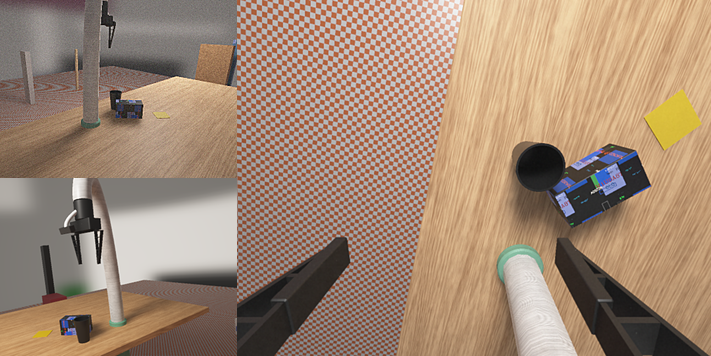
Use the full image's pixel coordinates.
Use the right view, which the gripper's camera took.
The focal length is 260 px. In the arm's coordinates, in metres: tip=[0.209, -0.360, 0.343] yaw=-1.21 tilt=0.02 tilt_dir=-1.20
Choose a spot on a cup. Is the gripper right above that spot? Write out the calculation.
Cup: at (538, 165)
Where the gripper would land: (463, 147)
Gap right in the picture ≈ 0.128 m
Gap up in the picture ≈ -0.029 m
Picture right, in the arm's axes = (cos(yaw), sin(yaw)) = (cos(-1.21), sin(-1.21)) = (0.353, -0.936)
Picture up, in the arm's axes = (-sin(yaw), cos(yaw)) = (0.936, 0.353)
Move = gap right * picture right + gap up * picture up = 0.128 * (0.353, -0.936) + (-0.029) * (0.936, 0.353) = (0.018, -0.130) m
New position = tip + move = (0.209, -0.360) + (0.018, -0.130) = (0.227, -0.490) m
Distance to move = sqrt(0.018^2 + (-0.130)^2) = 0.131 m
Lined up (within 0.02 m)? 0.131 >= 0.02, so no
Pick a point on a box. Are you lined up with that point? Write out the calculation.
Box: at (598, 183)
Where the gripper would land: (463, 147)
Gap right in the picture ≈ 0.207 m
Gap up in the picture ≈ -0.045 m
Picture right, in the arm's axes = (cos(yaw), sin(yaw)) = (cos(-1.21), sin(-1.21)) = (0.353, -0.936)
Picture up, in the arm's axes = (-sin(yaw), cos(yaw)) = (0.936, 0.353)
Move = gap right * picture right + gap up * picture up = 0.207 * (0.353, -0.936) + (-0.045) * (0.936, 0.353) = (0.031, -0.210) m
New position = tip + move = (0.209, -0.360) + (0.031, -0.210) = (0.240, -0.570) m
Distance to move = sqrt(0.031^2 + (-0.210)^2) = 0.212 m
Lined up (within 0.02 m)? 0.212 >= 0.02, so no
